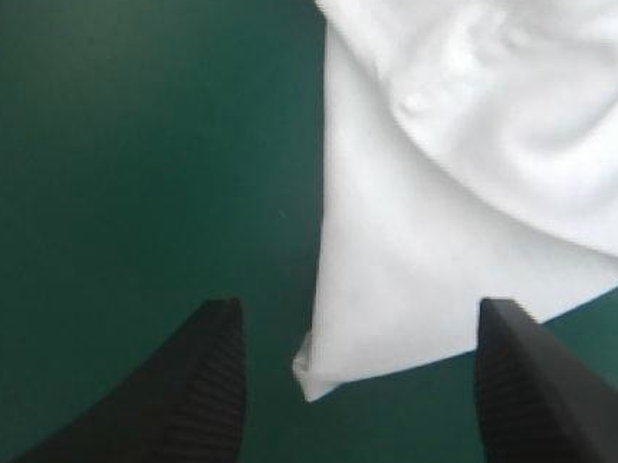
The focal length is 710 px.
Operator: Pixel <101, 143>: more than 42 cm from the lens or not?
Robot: No.
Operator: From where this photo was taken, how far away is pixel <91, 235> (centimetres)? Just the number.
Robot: 21.5
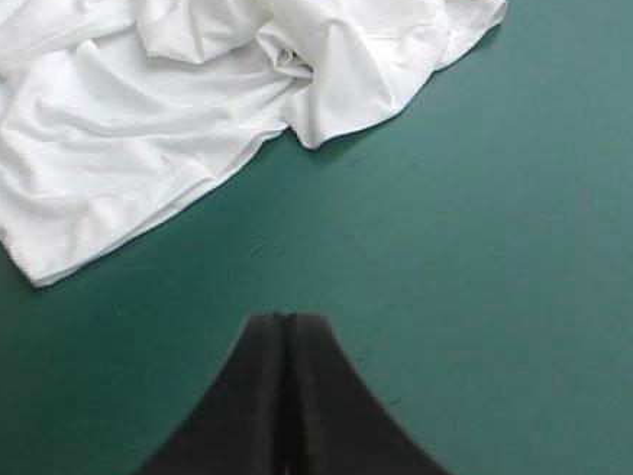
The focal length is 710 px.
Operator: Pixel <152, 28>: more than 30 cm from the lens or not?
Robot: Yes.
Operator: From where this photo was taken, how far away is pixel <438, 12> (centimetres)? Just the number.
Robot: 51.1
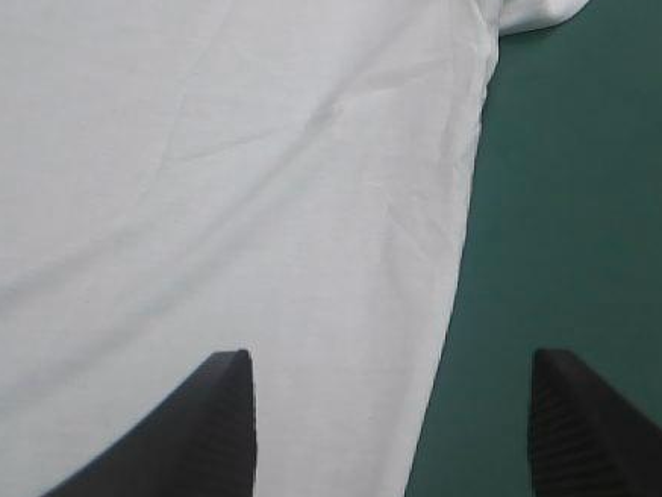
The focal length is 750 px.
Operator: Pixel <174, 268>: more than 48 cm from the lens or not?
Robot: No.
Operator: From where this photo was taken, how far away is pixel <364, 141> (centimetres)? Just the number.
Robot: 35.3
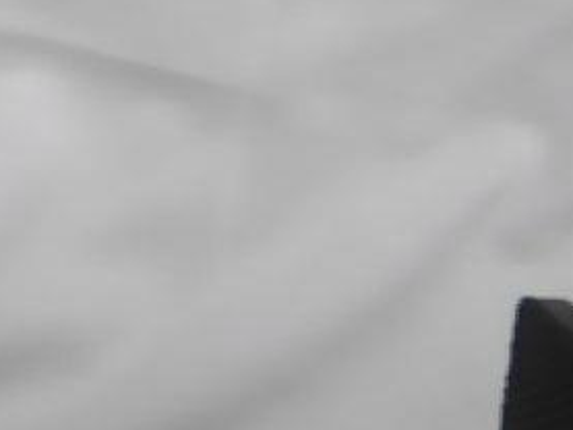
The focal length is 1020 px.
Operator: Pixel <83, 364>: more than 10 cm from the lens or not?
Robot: Yes.
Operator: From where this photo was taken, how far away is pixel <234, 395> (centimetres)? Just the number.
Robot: 24.6
